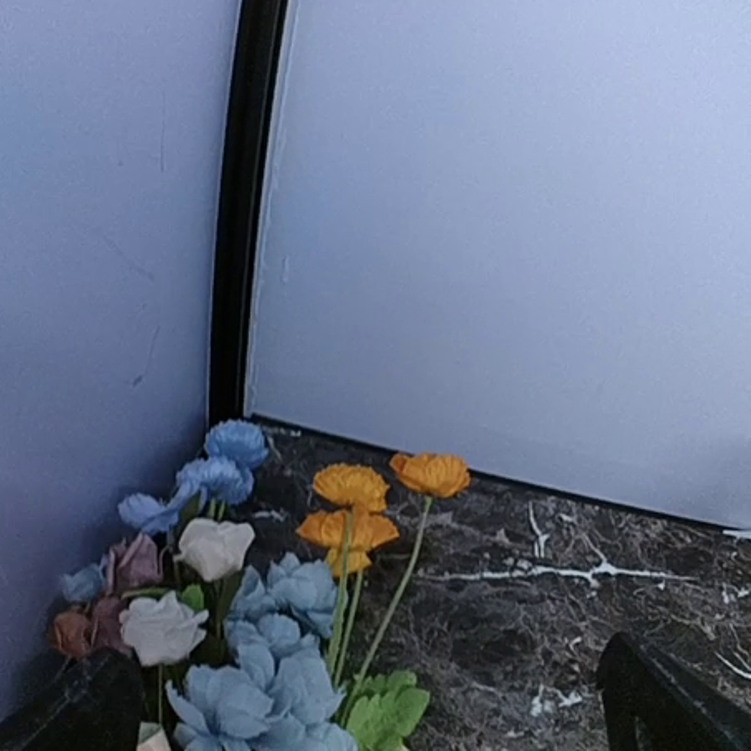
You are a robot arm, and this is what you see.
**The cream bloom at (213, 547) on the left side of the tool?**
Yes.

**The flower stem at (390, 609) on the left side of the tool?**
No.

**How far must the end effector move forward until its tips are level with the cream bloom at (213, 547)? Reply in plain English.**
The cream bloom at (213, 547): 19.8 cm.

